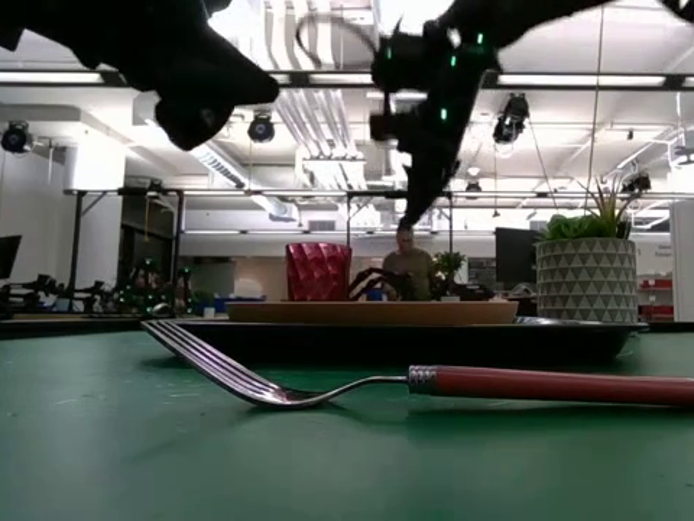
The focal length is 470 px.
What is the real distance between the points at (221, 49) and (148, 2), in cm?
4.7
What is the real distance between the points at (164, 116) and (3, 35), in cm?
11.4
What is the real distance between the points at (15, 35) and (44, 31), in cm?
4.9
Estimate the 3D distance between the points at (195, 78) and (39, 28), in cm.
11.8
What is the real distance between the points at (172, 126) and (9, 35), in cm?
12.3
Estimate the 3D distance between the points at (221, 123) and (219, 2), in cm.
9.4
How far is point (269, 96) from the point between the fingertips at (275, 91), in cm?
0.6
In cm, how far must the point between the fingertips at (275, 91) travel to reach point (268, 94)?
0.7
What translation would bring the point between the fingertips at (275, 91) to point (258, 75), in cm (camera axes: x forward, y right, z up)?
-0.6, -1.0, 0.8
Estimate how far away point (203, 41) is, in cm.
31.1
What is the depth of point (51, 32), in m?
0.316
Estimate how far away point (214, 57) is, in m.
0.308
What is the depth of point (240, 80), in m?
0.309
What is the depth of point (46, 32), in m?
0.318
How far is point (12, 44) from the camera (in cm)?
34.5
